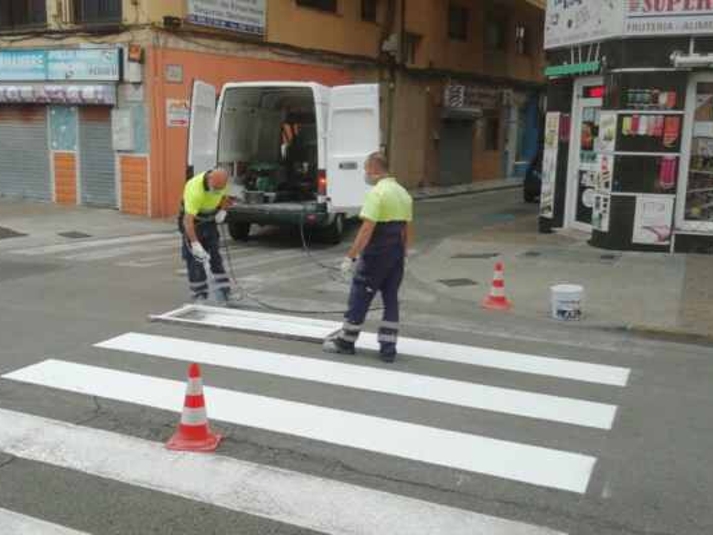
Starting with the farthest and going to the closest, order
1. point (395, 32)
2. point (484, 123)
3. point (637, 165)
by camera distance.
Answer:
point (484, 123) → point (395, 32) → point (637, 165)

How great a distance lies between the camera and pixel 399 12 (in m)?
25.5

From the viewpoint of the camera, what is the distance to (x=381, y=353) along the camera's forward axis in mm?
7304

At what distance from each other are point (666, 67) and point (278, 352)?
8423 millimetres

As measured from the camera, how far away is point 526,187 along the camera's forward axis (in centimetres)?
2375

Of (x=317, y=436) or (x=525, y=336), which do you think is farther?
(x=525, y=336)

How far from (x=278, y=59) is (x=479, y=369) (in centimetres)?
1535

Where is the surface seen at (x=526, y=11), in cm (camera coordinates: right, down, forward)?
(689, -1042, 3406)

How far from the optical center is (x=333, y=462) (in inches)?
197

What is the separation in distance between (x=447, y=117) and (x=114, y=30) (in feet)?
45.8

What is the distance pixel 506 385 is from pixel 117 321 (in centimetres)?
407

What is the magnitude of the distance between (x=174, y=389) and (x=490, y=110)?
89.7ft

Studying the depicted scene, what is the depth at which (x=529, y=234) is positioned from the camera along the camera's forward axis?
15.8 m

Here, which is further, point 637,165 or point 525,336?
point 637,165

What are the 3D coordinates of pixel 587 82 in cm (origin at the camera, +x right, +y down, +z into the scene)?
(403, -323, 1464)

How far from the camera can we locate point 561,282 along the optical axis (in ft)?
35.6

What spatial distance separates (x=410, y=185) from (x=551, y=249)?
45.5ft

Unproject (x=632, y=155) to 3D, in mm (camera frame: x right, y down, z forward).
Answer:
(4266, -1732, 13054)

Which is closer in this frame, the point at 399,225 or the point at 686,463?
the point at 686,463

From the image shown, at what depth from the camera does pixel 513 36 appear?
33.4 meters

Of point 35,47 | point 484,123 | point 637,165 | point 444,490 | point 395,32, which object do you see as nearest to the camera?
point 444,490

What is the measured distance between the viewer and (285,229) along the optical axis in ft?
54.7

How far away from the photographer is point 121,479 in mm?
4660
